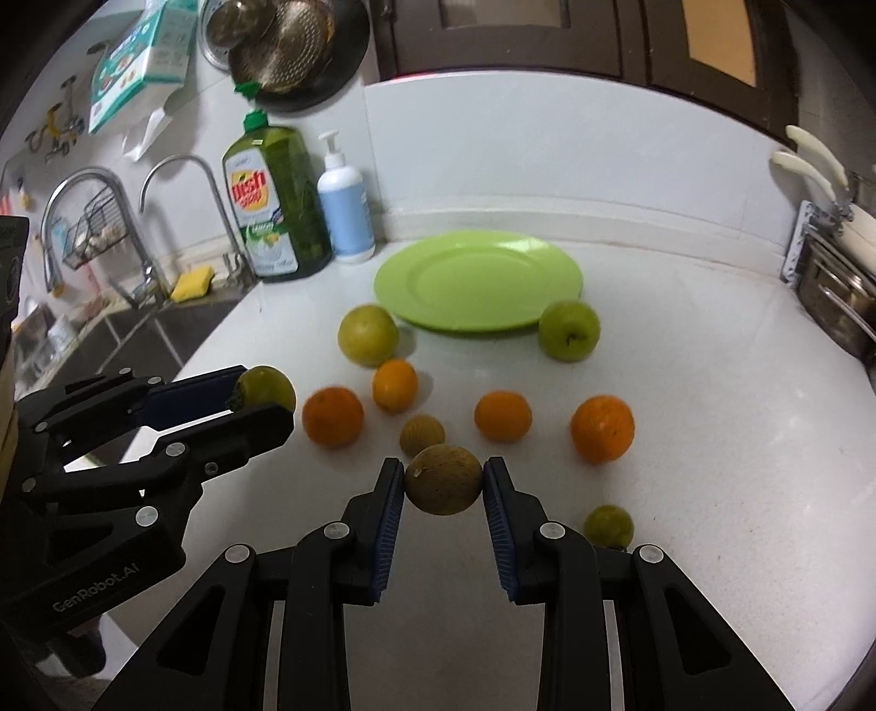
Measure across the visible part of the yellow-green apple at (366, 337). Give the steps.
Actual size ≈ 4.8 cm
Edge pixels: (343, 354), (393, 318)
Size in the image = sqrt((393 - 343)^2 + (354 - 318)^2) = 62 px
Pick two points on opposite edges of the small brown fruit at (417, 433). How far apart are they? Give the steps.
Actual size ≈ 2.8 cm
Edge pixels: (399, 443), (440, 423)
Size in the image = sqrt((440 - 399)^2 + (443 - 423)^2) = 46 px
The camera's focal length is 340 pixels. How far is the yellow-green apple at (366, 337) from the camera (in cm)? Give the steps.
Distance from the camera = focal length * actual size / size in the image = 340 * 4.8 / 62 = 26.3 cm
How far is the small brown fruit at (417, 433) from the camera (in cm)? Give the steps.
Distance from the camera = focal length * actual size / size in the image = 340 * 2.8 / 46 = 20.7 cm
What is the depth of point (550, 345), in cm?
24.9
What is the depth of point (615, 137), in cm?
32.3
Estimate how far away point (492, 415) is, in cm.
20.2
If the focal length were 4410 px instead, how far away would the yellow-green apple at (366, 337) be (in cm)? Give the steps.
Distance from the camera = focal length * actual size / size in the image = 4410 * 4.8 / 62 = 341.4 cm
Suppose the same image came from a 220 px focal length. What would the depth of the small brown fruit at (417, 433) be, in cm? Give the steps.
Distance from the camera = focal length * actual size / size in the image = 220 * 2.8 / 46 = 13.4 cm
